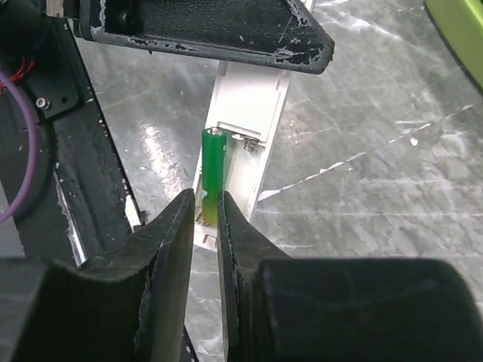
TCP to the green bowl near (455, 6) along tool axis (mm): 175
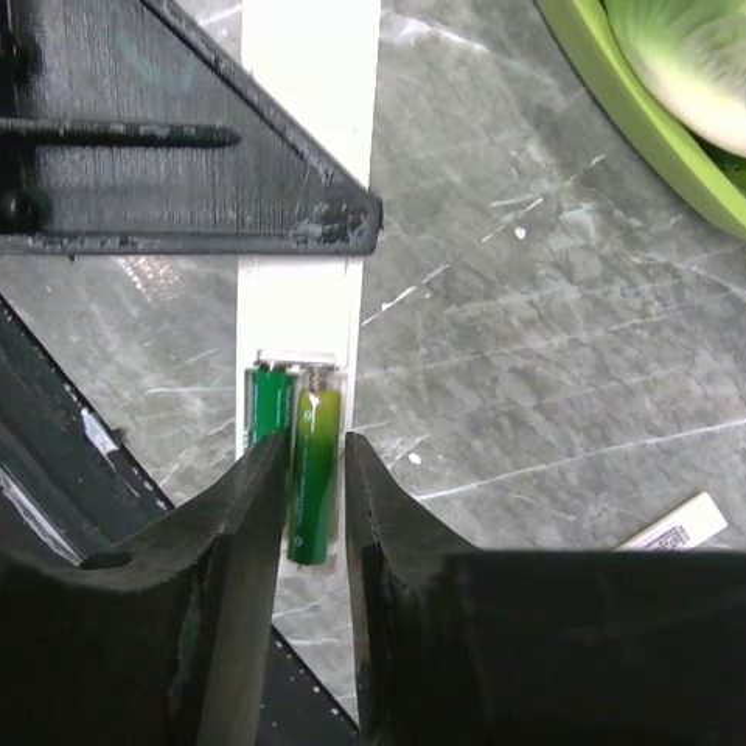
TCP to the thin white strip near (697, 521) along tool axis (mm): 89
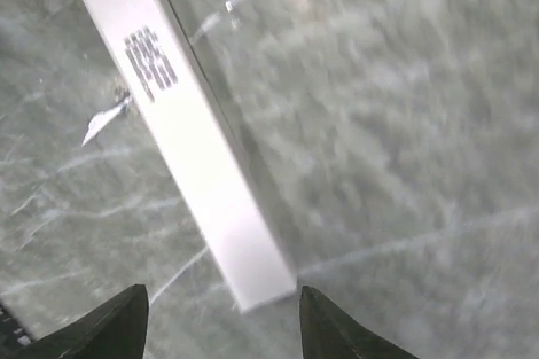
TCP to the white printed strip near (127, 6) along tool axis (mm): 104
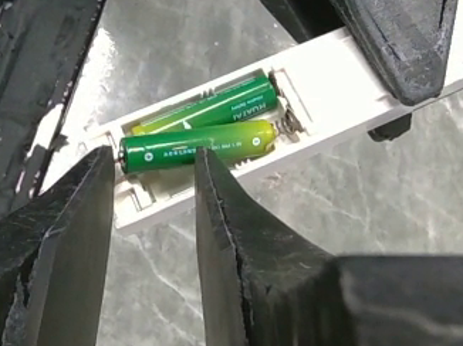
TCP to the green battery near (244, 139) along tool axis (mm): 8
